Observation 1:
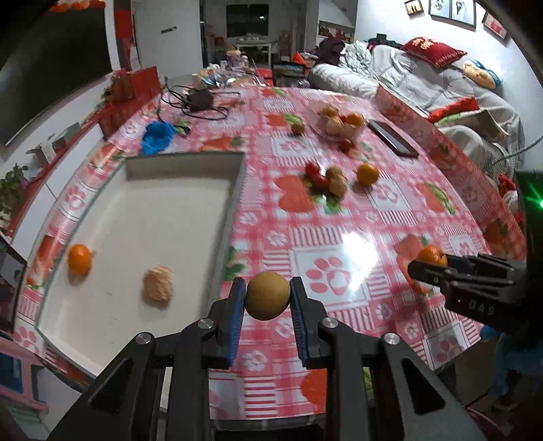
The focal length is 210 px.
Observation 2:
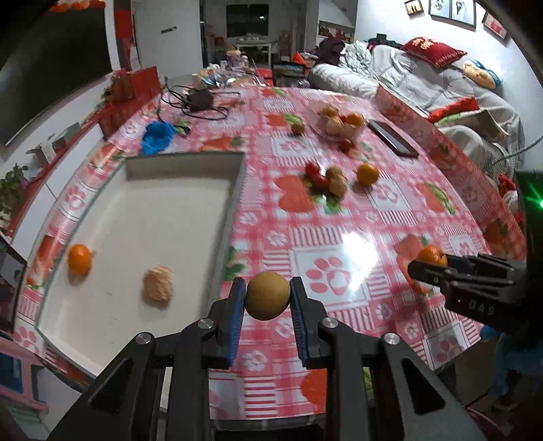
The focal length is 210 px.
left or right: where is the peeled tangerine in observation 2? left
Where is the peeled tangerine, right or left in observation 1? left
